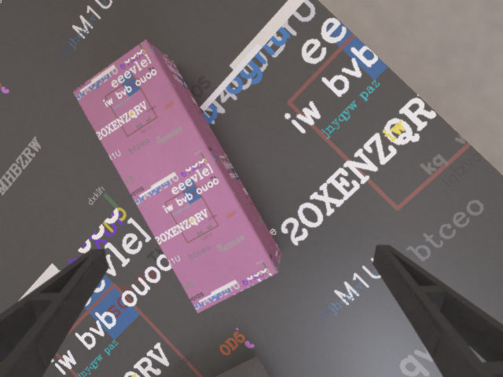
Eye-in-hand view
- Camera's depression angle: 81 deg
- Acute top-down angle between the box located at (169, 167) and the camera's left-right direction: 60 deg
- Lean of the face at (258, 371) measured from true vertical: 0 deg
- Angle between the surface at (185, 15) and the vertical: 90 deg
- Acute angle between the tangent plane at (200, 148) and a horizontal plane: 0 deg
